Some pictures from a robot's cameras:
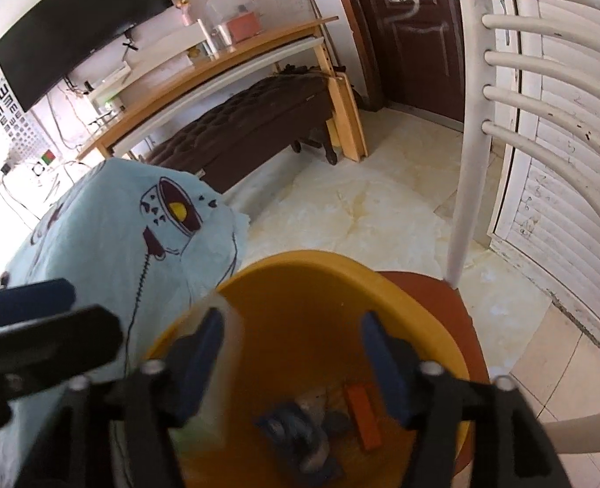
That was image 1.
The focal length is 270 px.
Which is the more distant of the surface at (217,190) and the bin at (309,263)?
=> surface at (217,190)
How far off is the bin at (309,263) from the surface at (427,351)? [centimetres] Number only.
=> 10.5
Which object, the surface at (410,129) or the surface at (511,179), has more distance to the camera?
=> surface at (410,129)
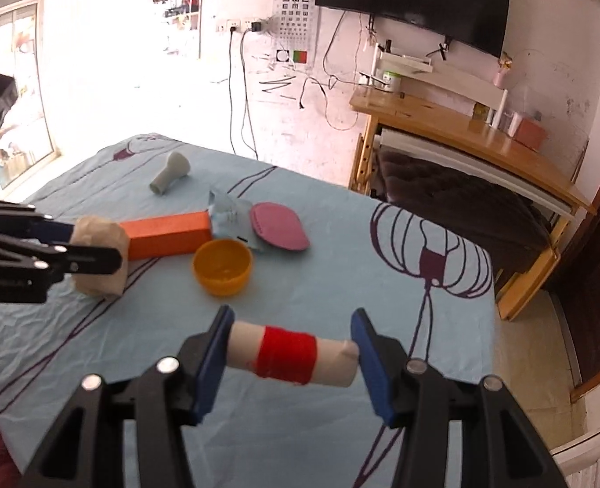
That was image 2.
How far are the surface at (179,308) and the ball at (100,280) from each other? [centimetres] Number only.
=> 6.1
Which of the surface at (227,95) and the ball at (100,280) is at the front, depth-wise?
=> ball at (100,280)
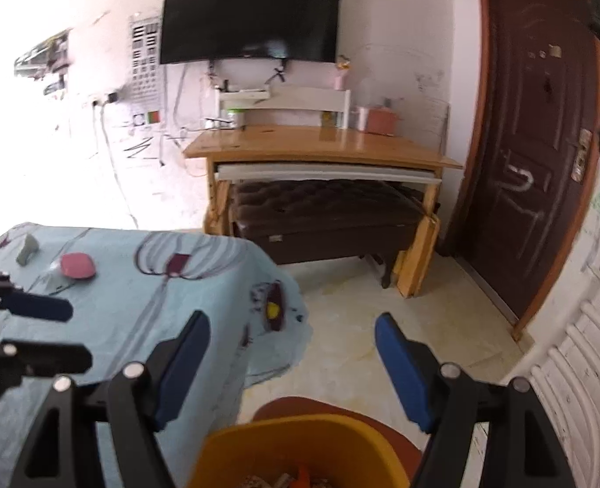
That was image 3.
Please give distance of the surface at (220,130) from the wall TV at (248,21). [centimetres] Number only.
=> 64.8
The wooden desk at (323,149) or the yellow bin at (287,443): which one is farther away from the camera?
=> wooden desk
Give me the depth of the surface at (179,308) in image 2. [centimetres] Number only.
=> 16.8
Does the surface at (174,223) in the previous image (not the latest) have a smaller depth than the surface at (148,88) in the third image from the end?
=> yes
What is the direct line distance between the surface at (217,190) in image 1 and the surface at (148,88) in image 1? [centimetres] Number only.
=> 81.8
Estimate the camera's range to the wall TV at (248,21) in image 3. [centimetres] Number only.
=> 104.7
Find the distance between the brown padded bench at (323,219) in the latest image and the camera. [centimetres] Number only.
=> 104.6
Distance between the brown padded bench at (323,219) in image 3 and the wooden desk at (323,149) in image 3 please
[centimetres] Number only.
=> 27.0
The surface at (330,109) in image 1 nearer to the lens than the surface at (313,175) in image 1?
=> yes
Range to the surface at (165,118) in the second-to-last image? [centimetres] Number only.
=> 163.3
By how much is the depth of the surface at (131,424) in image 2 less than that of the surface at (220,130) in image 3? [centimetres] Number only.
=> 109.9
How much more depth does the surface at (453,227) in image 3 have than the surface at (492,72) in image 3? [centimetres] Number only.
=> 56.7
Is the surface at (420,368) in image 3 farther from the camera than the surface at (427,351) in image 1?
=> no
